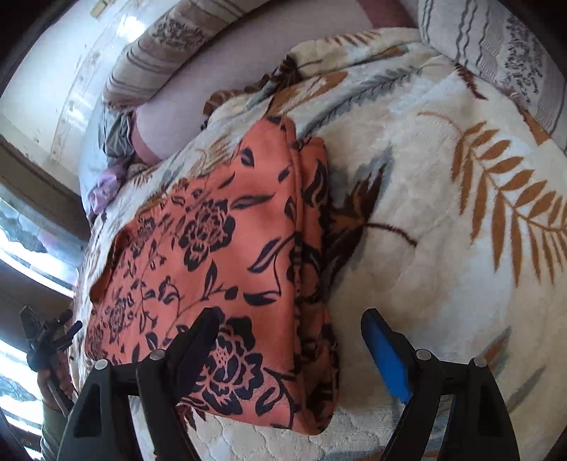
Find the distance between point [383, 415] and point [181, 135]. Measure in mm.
610 millimetres
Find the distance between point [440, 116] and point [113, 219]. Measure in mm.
791 millimetres
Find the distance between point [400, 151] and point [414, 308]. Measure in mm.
110 millimetres
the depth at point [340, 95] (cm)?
It's about 22.7 centimetres away.
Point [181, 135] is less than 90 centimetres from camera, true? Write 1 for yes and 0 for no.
1
